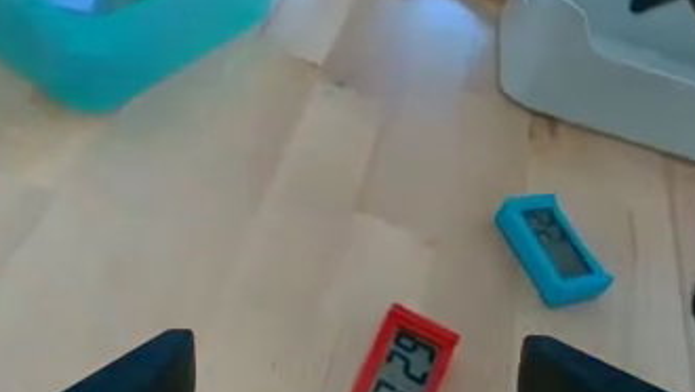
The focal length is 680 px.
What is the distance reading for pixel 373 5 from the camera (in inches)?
20.38

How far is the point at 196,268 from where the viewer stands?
317mm

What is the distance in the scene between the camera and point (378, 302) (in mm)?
332

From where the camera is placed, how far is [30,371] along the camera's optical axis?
0.856ft

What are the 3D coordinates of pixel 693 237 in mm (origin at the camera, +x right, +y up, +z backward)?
(209, -26, -431)

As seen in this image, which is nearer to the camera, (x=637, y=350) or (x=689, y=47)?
(x=637, y=350)

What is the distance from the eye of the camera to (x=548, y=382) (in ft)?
0.32

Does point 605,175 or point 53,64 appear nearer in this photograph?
point 53,64

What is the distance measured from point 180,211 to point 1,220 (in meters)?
0.08

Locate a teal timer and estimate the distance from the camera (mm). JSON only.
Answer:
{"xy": [548, 249], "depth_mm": 370}

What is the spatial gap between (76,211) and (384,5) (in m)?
0.29

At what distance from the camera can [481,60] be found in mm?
503

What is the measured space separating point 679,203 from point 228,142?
28.7 centimetres

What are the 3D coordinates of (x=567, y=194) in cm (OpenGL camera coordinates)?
(13.2, 0.0, -42.6)

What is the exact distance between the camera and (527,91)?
465mm

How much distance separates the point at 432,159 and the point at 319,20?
0.14 metres

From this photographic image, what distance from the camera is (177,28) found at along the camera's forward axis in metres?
0.38

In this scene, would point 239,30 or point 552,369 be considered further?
point 239,30
